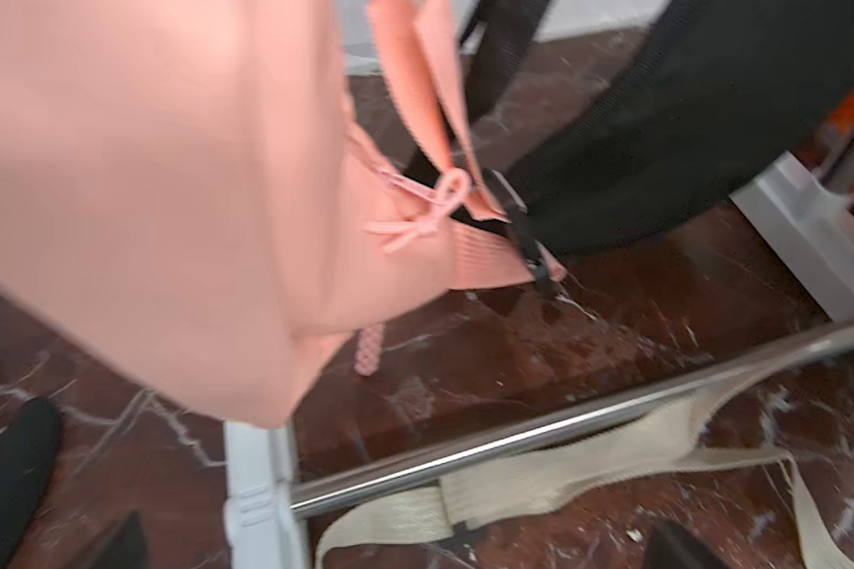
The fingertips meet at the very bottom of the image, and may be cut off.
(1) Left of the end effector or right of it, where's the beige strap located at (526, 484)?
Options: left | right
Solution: right
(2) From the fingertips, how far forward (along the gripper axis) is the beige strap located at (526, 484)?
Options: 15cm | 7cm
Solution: 15cm
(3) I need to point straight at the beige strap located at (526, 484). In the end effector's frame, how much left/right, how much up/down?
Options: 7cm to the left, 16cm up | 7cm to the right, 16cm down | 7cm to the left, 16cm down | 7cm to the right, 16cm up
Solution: 7cm to the right, 16cm down
